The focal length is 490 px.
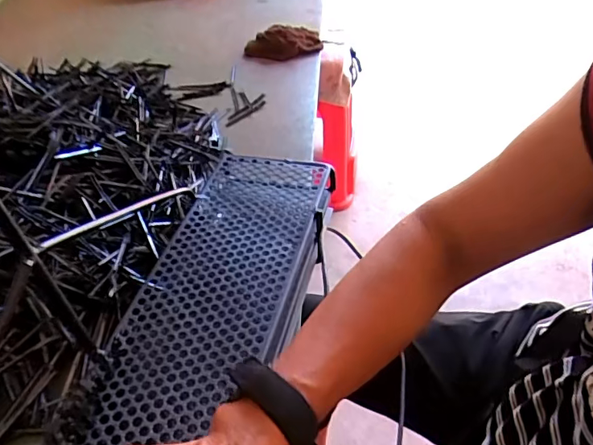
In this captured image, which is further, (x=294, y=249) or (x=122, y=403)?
(x=294, y=249)

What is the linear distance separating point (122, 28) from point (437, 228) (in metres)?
0.933

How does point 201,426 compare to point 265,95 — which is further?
point 265,95

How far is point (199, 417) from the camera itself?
388 mm

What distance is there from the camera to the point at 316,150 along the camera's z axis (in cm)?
141.1

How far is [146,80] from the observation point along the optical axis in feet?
2.864

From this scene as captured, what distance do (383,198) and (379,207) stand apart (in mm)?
48

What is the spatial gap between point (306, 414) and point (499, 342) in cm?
32.8

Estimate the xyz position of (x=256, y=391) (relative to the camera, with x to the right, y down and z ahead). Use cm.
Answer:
(-2.5, 10.4, 30.7)

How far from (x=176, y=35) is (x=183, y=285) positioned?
714 millimetres

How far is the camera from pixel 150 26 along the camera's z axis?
1.027 metres

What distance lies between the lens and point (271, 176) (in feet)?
1.959

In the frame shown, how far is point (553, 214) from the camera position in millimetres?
318

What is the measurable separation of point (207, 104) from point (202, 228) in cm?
37.3

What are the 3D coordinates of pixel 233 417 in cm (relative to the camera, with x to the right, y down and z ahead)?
(-3.8, 11.8, 30.3)

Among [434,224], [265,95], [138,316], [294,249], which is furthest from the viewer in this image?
[265,95]

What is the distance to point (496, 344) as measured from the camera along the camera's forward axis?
1.801 ft

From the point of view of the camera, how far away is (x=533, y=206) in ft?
1.042

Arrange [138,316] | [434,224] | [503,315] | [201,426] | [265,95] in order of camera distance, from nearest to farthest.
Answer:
[434,224], [201,426], [138,316], [503,315], [265,95]

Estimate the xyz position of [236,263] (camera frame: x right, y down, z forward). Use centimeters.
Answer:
(-6.1, 4.1, 49.8)

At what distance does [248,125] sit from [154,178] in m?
0.235

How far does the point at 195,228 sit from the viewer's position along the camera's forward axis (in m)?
0.531

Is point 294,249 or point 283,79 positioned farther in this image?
point 283,79
